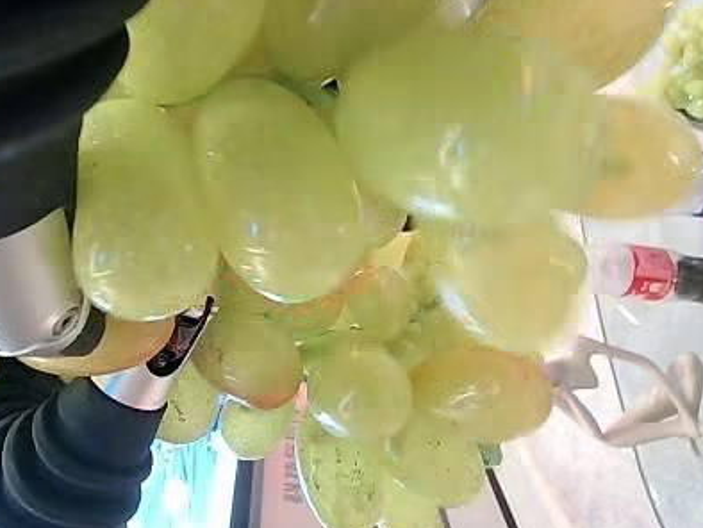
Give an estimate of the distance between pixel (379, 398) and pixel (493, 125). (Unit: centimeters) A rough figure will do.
8 cm.
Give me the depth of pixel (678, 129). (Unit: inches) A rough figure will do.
3 in.
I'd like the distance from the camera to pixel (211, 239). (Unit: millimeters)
78 mm.
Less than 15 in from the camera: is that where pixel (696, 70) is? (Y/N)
N.
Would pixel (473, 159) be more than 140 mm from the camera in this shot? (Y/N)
N.
